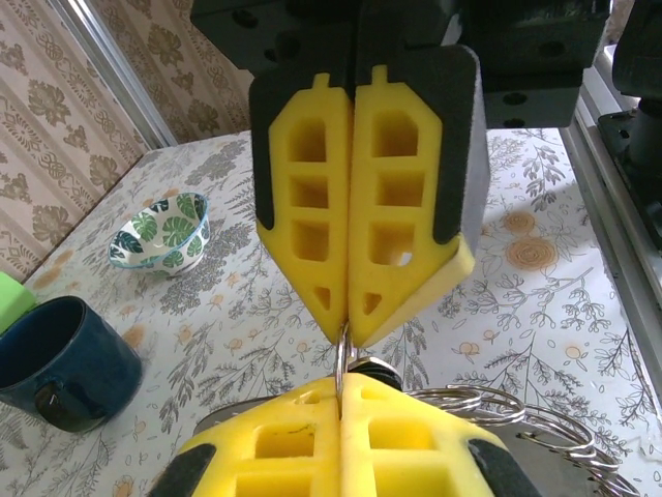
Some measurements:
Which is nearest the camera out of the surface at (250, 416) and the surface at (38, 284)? the surface at (250, 416)
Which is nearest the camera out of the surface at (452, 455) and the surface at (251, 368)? the surface at (452, 455)
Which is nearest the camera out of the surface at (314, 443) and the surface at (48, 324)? the surface at (314, 443)
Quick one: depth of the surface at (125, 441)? about 326 mm
